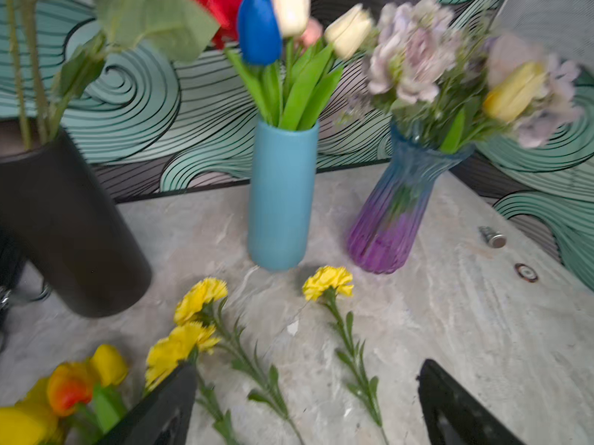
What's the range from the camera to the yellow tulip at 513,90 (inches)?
Roughly 8.3 in.

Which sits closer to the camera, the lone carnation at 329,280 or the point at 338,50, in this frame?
Pretty sure it's the point at 338,50.

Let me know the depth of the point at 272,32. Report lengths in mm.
About 185 mm.

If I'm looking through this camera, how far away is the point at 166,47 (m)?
Depth: 0.196 m.

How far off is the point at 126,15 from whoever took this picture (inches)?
Somewhere near 7.2 in.

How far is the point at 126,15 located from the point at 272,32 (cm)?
roughly 10.1 cm

